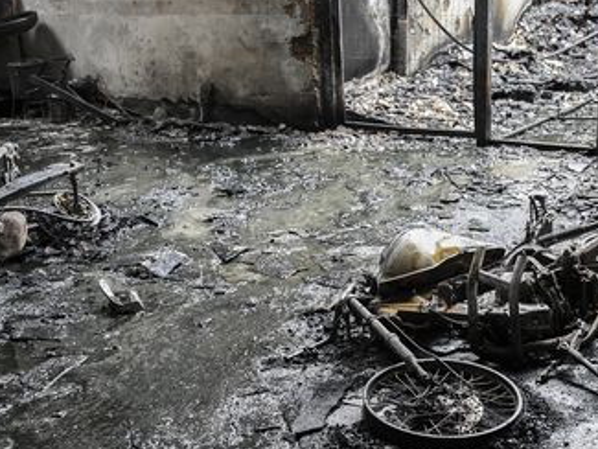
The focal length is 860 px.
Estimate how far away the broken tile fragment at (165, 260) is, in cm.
689.6
